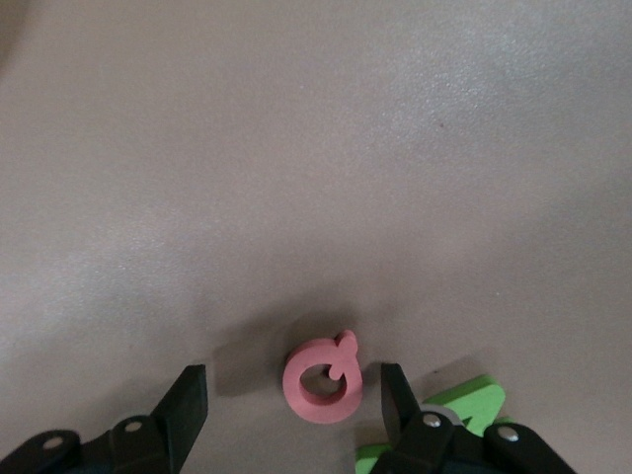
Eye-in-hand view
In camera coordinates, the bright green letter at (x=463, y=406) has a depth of 5.9 inches.
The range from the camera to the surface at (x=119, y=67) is 5.9 inches.
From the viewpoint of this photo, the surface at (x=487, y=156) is 5.7 inches away.
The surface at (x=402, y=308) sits 6.1 inches from the camera.
